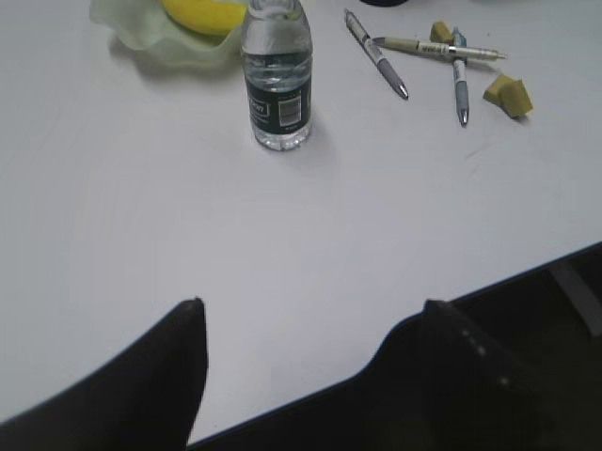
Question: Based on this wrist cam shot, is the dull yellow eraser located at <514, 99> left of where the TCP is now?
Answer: no

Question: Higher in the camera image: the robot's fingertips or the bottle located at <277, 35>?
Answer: the bottle located at <277, 35>

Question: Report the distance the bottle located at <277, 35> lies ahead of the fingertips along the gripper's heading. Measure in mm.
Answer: 269 millimetres

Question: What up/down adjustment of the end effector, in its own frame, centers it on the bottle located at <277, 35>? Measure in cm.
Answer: up 7.2 centimetres

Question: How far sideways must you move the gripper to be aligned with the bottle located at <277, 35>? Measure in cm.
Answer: left 2.3 centimetres

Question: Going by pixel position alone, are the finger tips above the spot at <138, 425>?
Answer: yes

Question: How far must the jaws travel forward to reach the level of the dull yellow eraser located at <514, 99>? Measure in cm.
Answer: 35.8 centimetres

